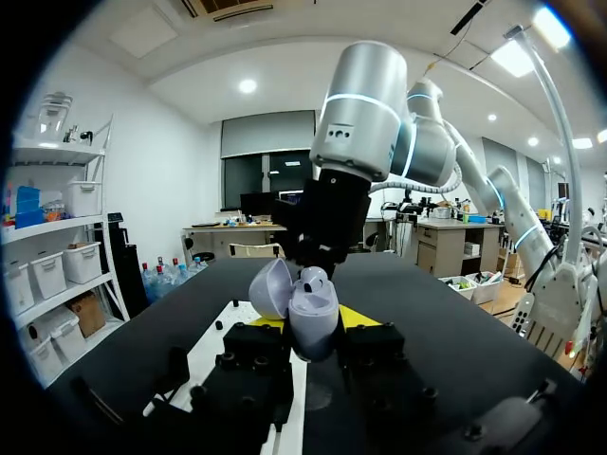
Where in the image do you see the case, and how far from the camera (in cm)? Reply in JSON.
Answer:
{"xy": [313, 318], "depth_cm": 8.8}

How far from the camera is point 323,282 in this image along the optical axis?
106mm

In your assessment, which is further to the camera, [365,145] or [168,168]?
[168,168]

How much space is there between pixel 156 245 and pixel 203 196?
1255mm

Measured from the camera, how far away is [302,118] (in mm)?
2802

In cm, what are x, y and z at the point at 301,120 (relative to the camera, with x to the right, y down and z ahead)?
(-18.2, -174.9, 280.9)

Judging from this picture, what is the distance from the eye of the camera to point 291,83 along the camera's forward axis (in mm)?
1973

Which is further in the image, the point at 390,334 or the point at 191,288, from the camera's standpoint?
the point at 191,288

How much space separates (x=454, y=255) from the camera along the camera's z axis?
157.0cm

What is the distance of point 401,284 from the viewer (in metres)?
0.42

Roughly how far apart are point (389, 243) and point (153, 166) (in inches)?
122.49

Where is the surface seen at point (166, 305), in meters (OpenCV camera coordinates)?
(-0.307, 0.156, 0.316)

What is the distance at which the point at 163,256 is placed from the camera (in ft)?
6.09

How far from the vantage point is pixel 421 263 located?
1839 mm

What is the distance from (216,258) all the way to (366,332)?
303.0 centimetres

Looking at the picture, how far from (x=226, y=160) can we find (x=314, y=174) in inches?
60.04

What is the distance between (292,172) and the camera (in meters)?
3.00
